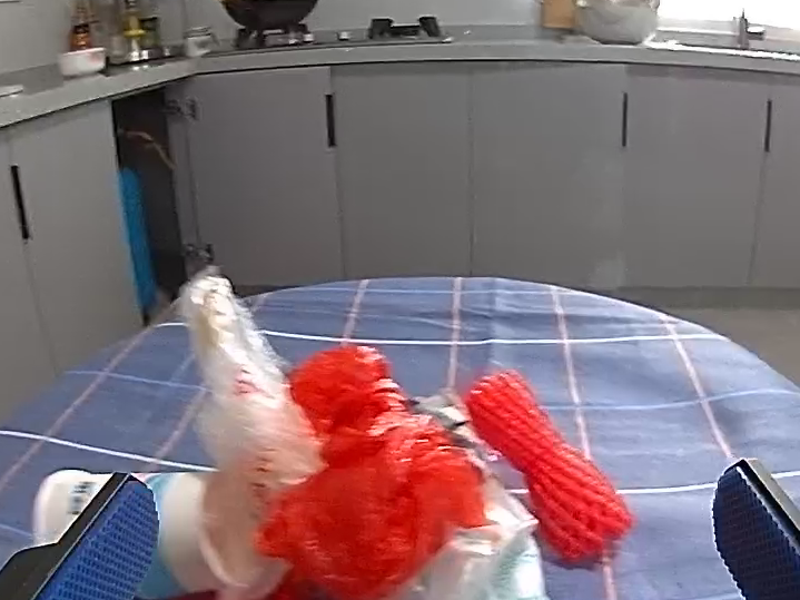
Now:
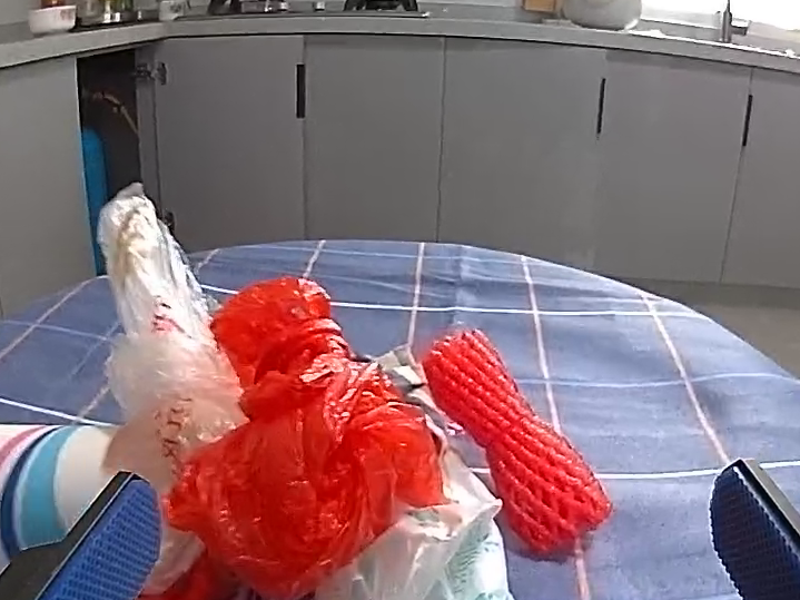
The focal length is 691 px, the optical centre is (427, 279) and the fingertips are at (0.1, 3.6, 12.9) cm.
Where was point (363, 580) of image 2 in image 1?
[422, 591]
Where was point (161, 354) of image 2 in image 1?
[246, 413]
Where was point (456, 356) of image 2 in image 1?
[494, 395]
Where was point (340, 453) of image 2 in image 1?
[402, 490]
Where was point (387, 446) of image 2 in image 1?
[440, 481]
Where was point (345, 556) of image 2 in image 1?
[407, 572]
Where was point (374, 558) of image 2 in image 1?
[430, 572]
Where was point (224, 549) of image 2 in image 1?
[311, 571]
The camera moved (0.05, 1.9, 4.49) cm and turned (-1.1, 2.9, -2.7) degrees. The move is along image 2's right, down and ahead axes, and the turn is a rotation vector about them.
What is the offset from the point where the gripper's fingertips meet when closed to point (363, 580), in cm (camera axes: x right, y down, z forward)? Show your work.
Same point in image 1: (422, 591)
Lens distortion: too large to triangulate
Estimated depth ≈ 18.8 cm
Right of the camera ≈ -1.9 cm
Down from the camera ≈ 8.8 cm
Offset = (right, down, depth) - fingertips = (-1.9, 8.8, 18.8) - (0.1, 3.6, 12.9) = (-2.0, 5.2, 5.9) cm
Would the fingertips close on that exact spot? no
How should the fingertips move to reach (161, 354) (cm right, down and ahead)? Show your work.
Same point in image 1: (246, 413)
Lens distortion: too large to triangulate
Estimated depth ≈ 21.4 cm
Right of the camera ≈ -8.7 cm
Down from the camera ≈ 2.5 cm
Offset = (right, down, depth) - fingertips = (-8.7, 2.5, 21.4) - (0.1, 3.6, 12.9) = (-8.8, -1.1, 8.5) cm
Would the fingertips close on that exact spot? no
